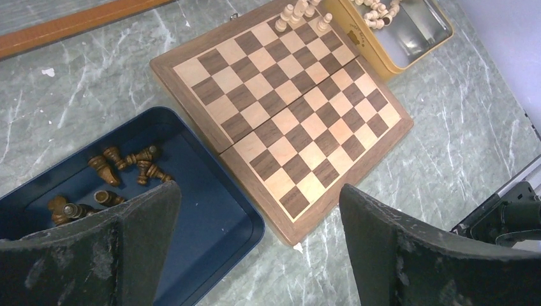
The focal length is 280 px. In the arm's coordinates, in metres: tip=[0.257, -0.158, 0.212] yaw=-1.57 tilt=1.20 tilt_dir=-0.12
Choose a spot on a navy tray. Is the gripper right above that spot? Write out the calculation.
Navy tray: at (220, 225)
Spot straight below the gripper: (212, 214)
Gap right in the picture: about 0.011 m
Gap up in the picture: about -0.013 m
Picture right, in the arm's axes = (cos(yaw), sin(yaw)) = (cos(-1.57), sin(-1.57)) = (0.001, -1.000)
Picture up, in the arm's axes = (-sin(yaw), cos(yaw)) = (1.000, 0.001)
Move = gap right * picture right + gap up * picture up = 0.011 * (0.001, -1.000) + (-0.013) * (1.000, 0.001) = (-0.013, -0.011) m
Goal = tip + move = (0.257, -0.158) + (-0.013, -0.011) = (0.244, -0.169) m
Length of the move = sqrt((-0.013)^2 + (-0.011)^2) = 0.017 m
Lined up (within 0.02 m)? 0.017 < 0.02, so yes
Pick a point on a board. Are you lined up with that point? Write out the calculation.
Board: at (295, 113)
Spot straight below the gripper: (212, 214)
Gap right in the picture: about 0.100 m
Gap up in the picture: about 0.139 m
Picture right, in the arm's axes = (cos(yaw), sin(yaw)) = (cos(-1.57), sin(-1.57)) = (0.001, -1.000)
Picture up, in the arm's axes = (-sin(yaw), cos(yaw)) = (1.000, 0.001)
Move = gap right * picture right + gap up * picture up = 0.100 * (0.001, -1.000) + 0.139 * (1.000, 0.001) = (0.139, -0.100) m
Goal = tip + move = (0.257, -0.158) + (0.139, -0.100) = (0.396, -0.258) m
Length of the move = sqrt(0.139^2 + (-0.100)^2) = 0.171 m
Lined up (within 0.02 m)? 0.171 >= 0.02, so no
